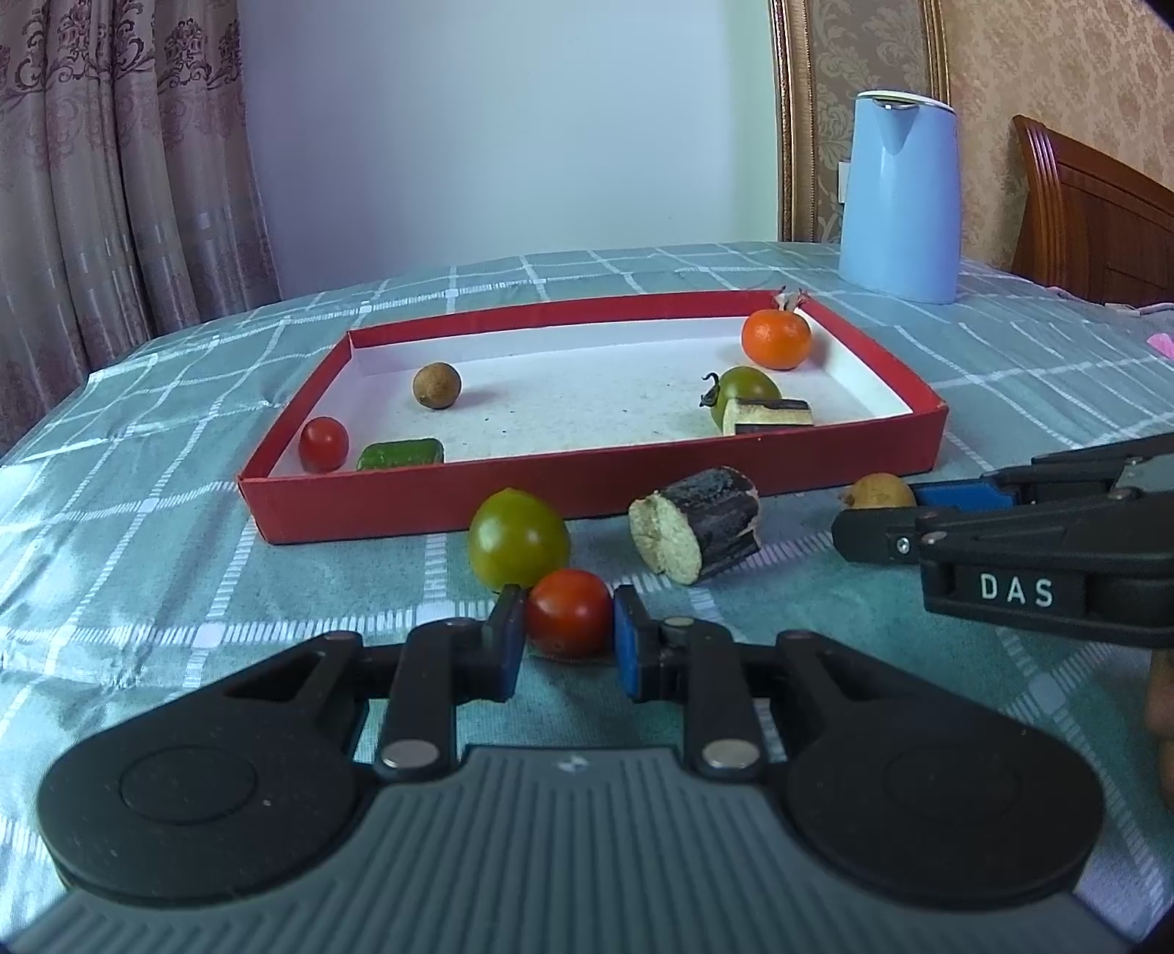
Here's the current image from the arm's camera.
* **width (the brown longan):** 1.1 in
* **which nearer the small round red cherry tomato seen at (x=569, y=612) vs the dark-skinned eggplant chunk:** the small round red cherry tomato
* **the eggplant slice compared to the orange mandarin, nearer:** the eggplant slice
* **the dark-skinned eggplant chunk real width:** 1.8 in
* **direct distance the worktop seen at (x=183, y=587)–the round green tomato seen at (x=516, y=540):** 6.0 in
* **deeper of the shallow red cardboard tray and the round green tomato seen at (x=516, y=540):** the shallow red cardboard tray
